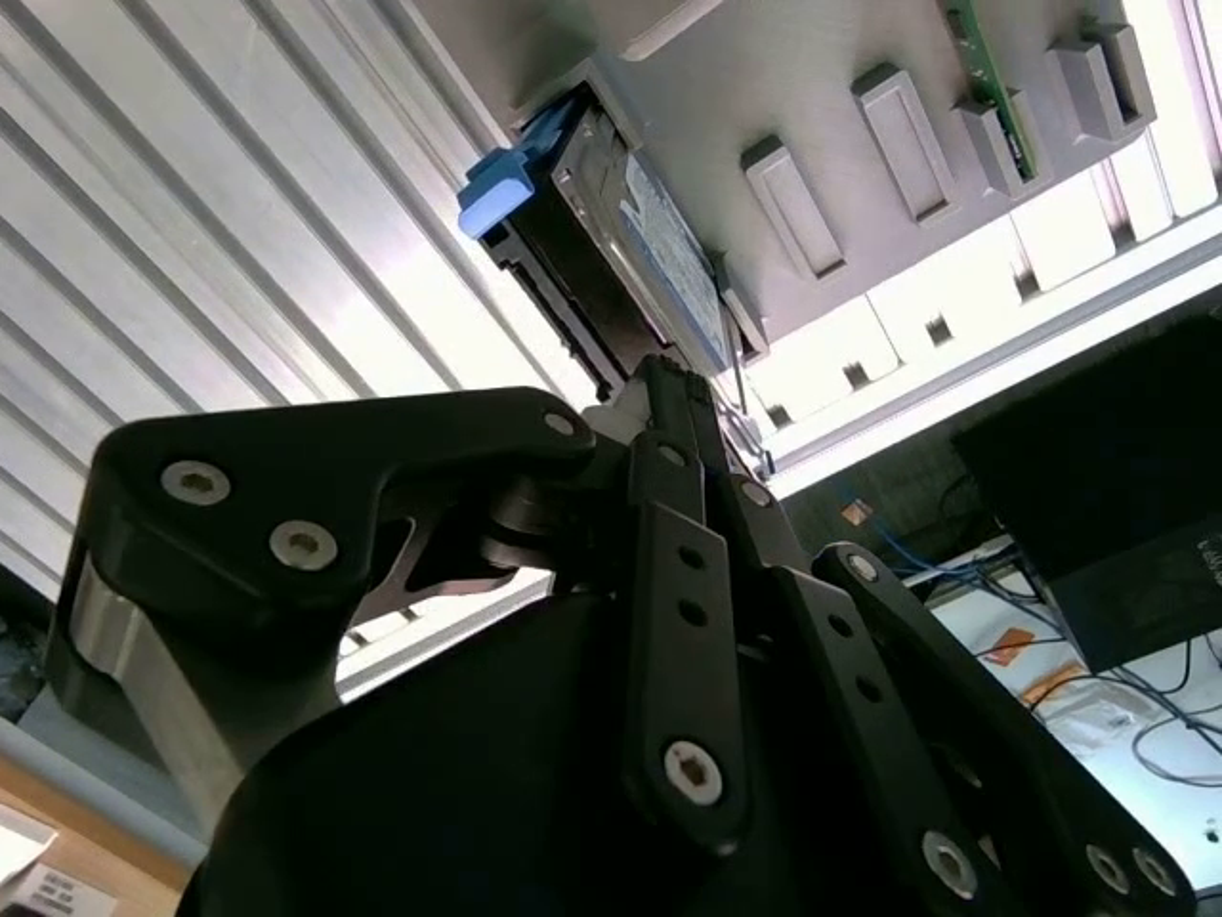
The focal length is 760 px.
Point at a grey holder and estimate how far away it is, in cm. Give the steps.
Pixel: (884, 94)
Opposite edges: (873, 69), (941, 214)
Size in pixels = √((941 - 873)² + (214 - 69)²) = 160 px
Actual size ≈ 6.0 cm
Depth = focal length · actual size / size in pixels = 760 · 6.0 / 160 = 28.5 cm
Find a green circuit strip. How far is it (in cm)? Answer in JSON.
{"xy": [986, 85], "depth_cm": 25.8}
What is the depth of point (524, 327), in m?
0.340
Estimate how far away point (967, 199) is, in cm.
29.5
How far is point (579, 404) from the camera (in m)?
0.360
